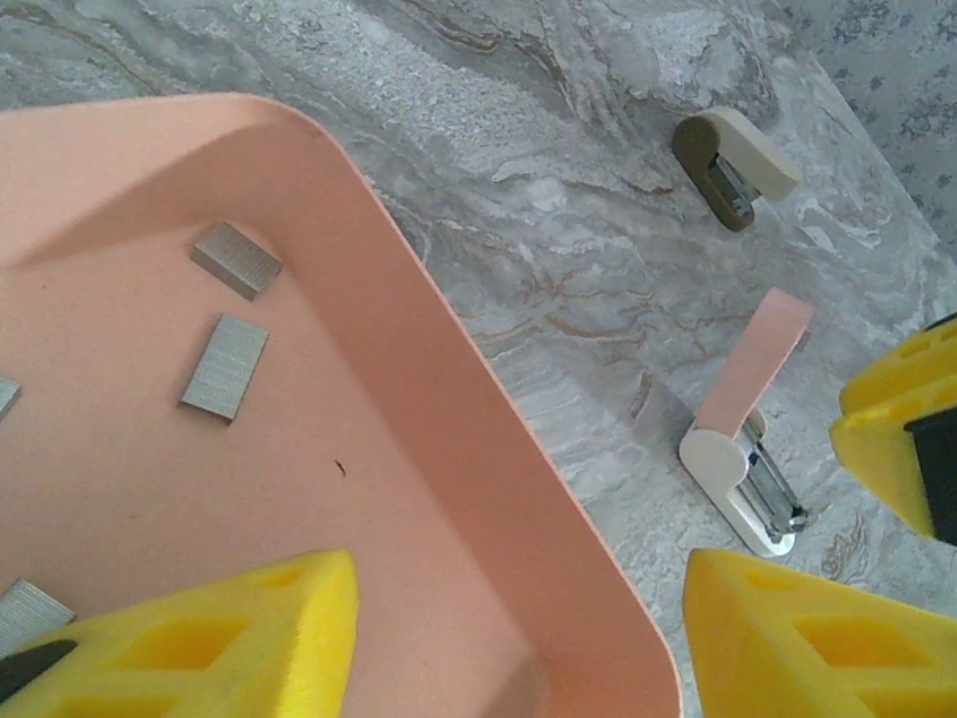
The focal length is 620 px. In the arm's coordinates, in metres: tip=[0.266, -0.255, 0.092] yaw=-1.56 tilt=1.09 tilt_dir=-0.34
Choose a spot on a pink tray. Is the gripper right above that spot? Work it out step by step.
Pink tray: pixel (502, 617)
Going straight down, the gripper lands at: (349, 633)
Gap right in the image ≈ 0.043 m
Gap up in the image ≈ 0.007 m
Image right, in the arm's axes = (cos(yaw), sin(yaw)) = (cos(-1.56), sin(-1.56)) = (0.011, -1.000)
Image up, in the arm's axes = (-sin(yaw), cos(yaw)) = (1.000, 0.011)
Move = gap right · image right + gap up · image up = 0.043 · (0.011, -1.000) + 0.007 · (1.000, 0.011) = (0.007, -0.043) m
New position = tip + move = (0.266, -0.255) + (0.007, -0.043) = (0.273, -0.298) m
Distance to move = √(0.007² + (-0.043)²) = 0.044 m
Lined up (within 0.02 m)? 0.044 ≥ 0.02, so no
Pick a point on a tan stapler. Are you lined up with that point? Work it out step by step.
Tan stapler: pixel (730, 160)
Going straight down, the gripper lands at: (349, 633)
Gap right in the image ≈ 0.163 m
Gap up in the image ≈ 0.232 m
Image right, in the arm's axes = (cos(yaw), sin(yaw)) = (cos(-1.56), sin(-1.56)) = (0.011, -1.000)
Image up, in the arm's axes = (-sin(yaw), cos(yaw)) = (1.000, 0.011)
Move = gap right · image right + gap up · image up = 0.163 · (0.011, -1.000) + 0.232 · (1.000, 0.011) = (0.234, -0.160) m
New position = tip + move = (0.266, -0.255) + (0.234, -0.160) = (0.500, -0.415) m
Distance to move = √(0.234² + (-0.160)²) = 0.283 m
Lined up (within 0.02 m)? 0.283 ≥ 0.02, so no
